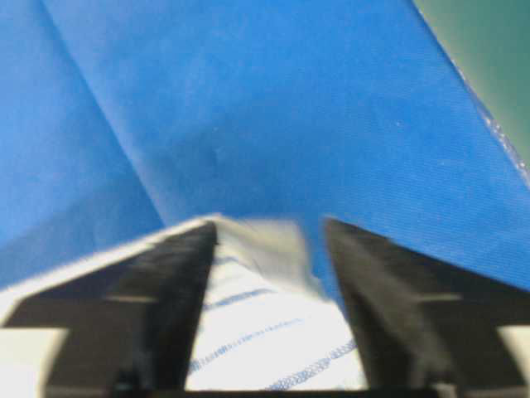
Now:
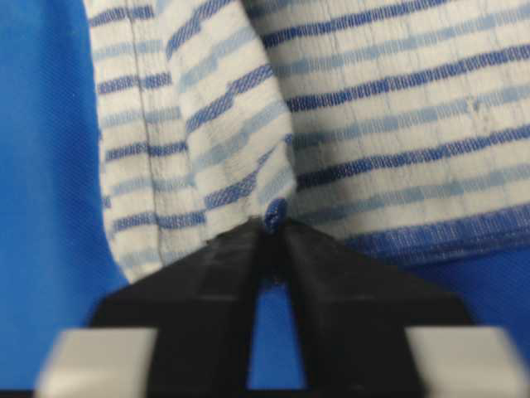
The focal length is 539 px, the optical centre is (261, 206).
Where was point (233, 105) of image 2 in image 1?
out of view
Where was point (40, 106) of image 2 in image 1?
out of view
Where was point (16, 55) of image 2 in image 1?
out of view
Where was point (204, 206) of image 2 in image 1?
out of view
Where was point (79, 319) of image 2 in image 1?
on the gripper
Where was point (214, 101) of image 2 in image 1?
out of view
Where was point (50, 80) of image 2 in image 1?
out of view
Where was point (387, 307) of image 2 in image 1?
on the gripper
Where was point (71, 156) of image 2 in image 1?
out of view
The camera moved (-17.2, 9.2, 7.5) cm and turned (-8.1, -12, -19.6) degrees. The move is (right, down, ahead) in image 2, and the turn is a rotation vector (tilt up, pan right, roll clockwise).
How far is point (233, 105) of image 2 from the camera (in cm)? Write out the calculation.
In image 1: out of view, so can't triangulate
Depth by eye: about 17.9 cm
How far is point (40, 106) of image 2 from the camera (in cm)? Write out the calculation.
In image 1: out of view, so can't triangulate
Depth by eye: about 22.0 cm
